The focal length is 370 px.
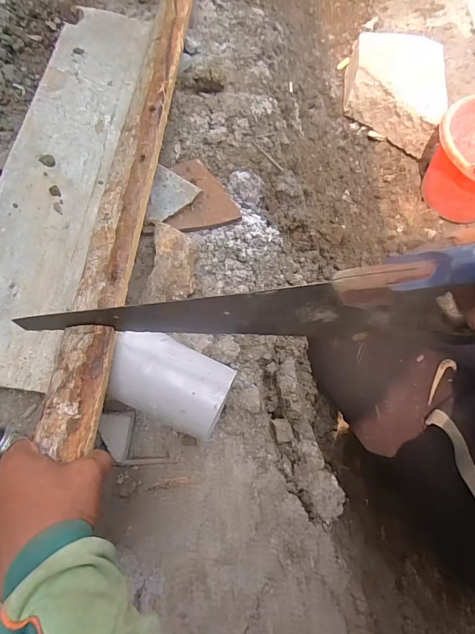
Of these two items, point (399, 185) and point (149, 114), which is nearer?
point (149, 114)

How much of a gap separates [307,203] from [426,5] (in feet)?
3.11

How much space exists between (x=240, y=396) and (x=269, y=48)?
26.31 inches

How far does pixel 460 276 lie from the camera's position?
0.847 ft

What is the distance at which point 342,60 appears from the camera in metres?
1.04

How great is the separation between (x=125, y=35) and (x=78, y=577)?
30.83 inches

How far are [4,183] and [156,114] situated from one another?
241mm

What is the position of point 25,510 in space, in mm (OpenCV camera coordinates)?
(-160, 146, 269)

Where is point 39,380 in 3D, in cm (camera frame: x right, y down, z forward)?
(-24.3, 7.9, 43.9)

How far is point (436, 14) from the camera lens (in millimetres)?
1138

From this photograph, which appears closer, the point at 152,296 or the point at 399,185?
the point at 152,296

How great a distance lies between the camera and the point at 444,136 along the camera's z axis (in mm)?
761

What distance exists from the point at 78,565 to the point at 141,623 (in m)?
0.05

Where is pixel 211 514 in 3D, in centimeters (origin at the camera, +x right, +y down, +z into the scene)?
(-3.3, 23.3, 43.8)

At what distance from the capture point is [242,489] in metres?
0.45

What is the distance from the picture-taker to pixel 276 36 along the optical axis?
764mm

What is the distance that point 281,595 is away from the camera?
1.359 feet

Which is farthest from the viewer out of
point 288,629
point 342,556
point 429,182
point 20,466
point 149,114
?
point 429,182

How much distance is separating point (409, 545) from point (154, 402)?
0.50 m

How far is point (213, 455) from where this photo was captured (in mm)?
462

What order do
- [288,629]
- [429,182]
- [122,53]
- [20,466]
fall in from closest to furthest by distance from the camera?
[20,466] < [288,629] < [122,53] < [429,182]

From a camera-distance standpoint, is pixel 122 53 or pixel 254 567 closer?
pixel 254 567

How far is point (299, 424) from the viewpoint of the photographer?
0.49m
